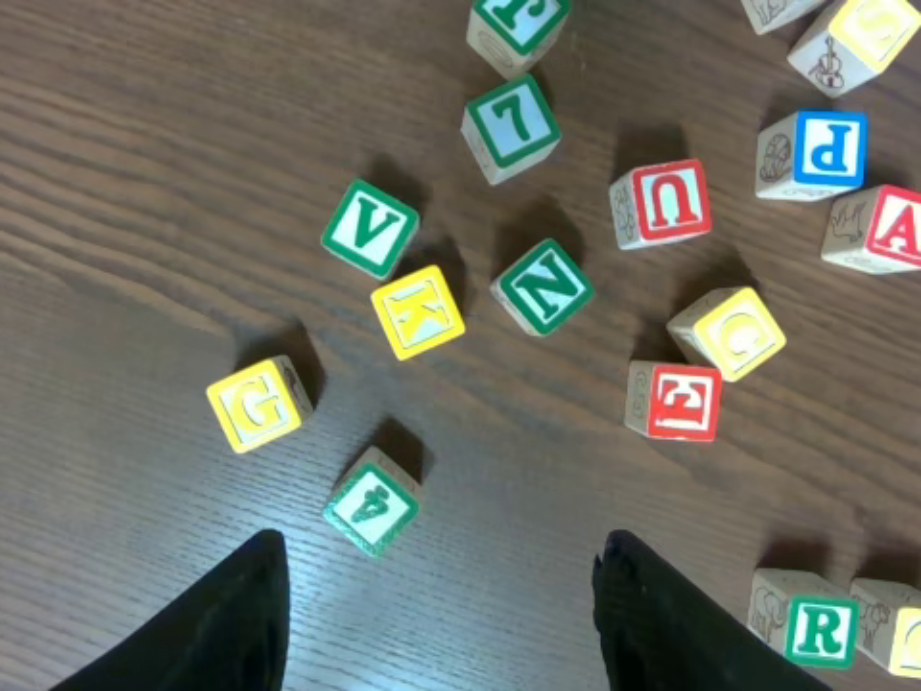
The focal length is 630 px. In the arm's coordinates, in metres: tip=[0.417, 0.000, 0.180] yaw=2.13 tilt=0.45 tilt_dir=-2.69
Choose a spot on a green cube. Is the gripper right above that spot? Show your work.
Green cube: pixel (371, 509)
Spot straight below the gripper: (413, 417)
Error right in the picture ≈ -0.017 m
Error up in the picture ≈ -0.034 m
Picture right, in the arm's axes = (cos(yaw), sin(yaw)) = (cos(2.13), sin(2.13)) = (-0.531, 0.848)
Picture up, in the arm's axes = (-sin(yaw), cos(yaw)) = (-0.848, -0.531)
Move = error right × picture right + error up × picture up = -0.017 × (-0.531, 0.848) + (-0.034) × (-0.848, -0.531) = (0.038, 0.004) m
Target = tip + move = (0.417, 0.000) + (0.038, 0.004) = (0.455, 0.004) m
Length of the move = √(0.038² + 0.004²) = 0.038 m
Lined up (within 0.02 m)? 0.038 ≥ 0.02, so no
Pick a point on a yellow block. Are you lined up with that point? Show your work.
Yellow block: pixel (415, 304)
Spot straight below the gripper: (413, 417)
Error right in the picture ≈ 0.000 m
Error up in the picture ≈ 0.049 m
Picture right, in the arm's axes = (cos(yaw), sin(yaw)) = (cos(2.13), sin(2.13)) = (-0.531, 0.848)
Picture up, in the arm's axes = (-sin(yaw), cos(yaw)) = (-0.848, -0.531)
Move = error right × picture right + error up × picture up = 0.000 × (-0.531, 0.848) + 0.049 × (-0.848, -0.531) = (-0.042, -0.026) m
Target = tip + move = (0.417, 0.000) + (-0.042, -0.026) = (0.375, -0.026) m
Length of the move = √((-0.042)² + (-0.026)²) = 0.049 m
Lined up (within 0.02 m)? 0.049 ≥ 0.02, so no
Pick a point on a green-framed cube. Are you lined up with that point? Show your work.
Green-framed cube: pixel (377, 221)
Spot straight below the gripper: (413, 417)
Error right in the picture ≈ -0.016 m
Error up in the picture ≈ 0.082 m
Picture right, in the arm's axes = (cos(yaw), sin(yaw)) = (cos(2.13), sin(2.13)) = (-0.531, 0.848)
Picture up, in the arm's axes = (-sin(yaw), cos(yaw)) = (-0.848, -0.531)
Move = error right × picture right + error up × picture up = -0.016 × (-0.531, 0.848) + 0.082 × (-0.848, -0.531) = (-0.061, -0.057) m
Target = tip + move = (0.417, 0.000) + (-0.061, -0.057) = (0.356, -0.057) m
Length of the move = √((-0.061)² + (-0.057)²) = 0.083 m
Lined up (within 0.02 m)? 0.083 ≥ 0.02, so no
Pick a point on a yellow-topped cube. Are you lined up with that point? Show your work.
Yellow-topped cube: pixel (261, 402)
Spot straight below the gripper: (413, 417)
Error right in the picture ≈ -0.062 m
Error up in the picture ≈ 0.009 m
Picture right, in the arm's axes = (cos(yaw), sin(yaw)) = (cos(2.13), sin(2.13)) = (-0.531, 0.848)
Picture up, in the arm's axes = (-sin(yaw), cos(yaw)) = (-0.848, -0.531)
Move = error right × picture right + error up × picture up = -0.062 × (-0.531, 0.848) + 0.009 × (-0.848, -0.531) = (0.025, -0.057) m
Target = tip + move = (0.417, 0.000) + (0.025, -0.057) = (0.442, -0.057) m
Length of the move = √(0.025² + (-0.057)²) = 0.062 m
Lined up (within 0.02 m)? 0.062 ≥ 0.02, so no
